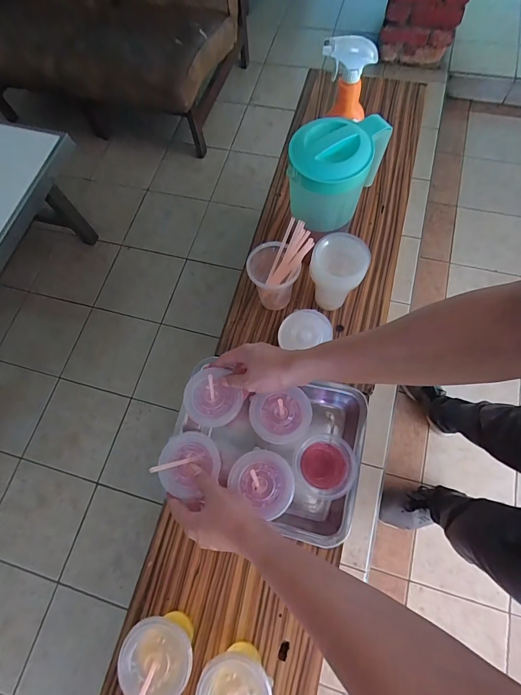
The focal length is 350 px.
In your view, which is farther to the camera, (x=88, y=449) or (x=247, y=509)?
(x=88, y=449)

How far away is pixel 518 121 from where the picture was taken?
1669mm

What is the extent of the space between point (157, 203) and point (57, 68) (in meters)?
0.61

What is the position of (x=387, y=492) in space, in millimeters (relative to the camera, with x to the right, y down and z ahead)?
(419, 476, 1163)

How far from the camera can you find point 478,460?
47.54 inches

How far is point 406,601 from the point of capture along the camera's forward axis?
1076 mm

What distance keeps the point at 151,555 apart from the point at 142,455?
2.217 feet

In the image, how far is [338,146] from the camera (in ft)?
1.61

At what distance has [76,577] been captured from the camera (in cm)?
107.5

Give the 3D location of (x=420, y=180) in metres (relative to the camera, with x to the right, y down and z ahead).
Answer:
(0.674, -0.702, 1.487)

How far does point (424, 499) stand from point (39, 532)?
3.953ft

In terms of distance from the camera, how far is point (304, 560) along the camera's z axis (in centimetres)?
37.2

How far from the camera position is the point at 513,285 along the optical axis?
33.5cm

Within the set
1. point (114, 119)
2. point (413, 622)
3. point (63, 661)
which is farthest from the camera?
point (114, 119)

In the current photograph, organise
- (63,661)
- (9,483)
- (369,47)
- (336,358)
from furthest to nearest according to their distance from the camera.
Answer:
(9,483)
(63,661)
(369,47)
(336,358)

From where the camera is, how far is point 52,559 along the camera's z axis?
1.09 m

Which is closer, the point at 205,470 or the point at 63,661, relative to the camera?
the point at 205,470

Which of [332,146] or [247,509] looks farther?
[332,146]

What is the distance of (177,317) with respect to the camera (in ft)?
4.40

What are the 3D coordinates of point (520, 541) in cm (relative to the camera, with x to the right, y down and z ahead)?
(39.6, 29.5, 53.7)

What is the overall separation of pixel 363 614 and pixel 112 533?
104.0cm

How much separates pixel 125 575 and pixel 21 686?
15.08 inches

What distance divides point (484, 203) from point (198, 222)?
1.23 metres
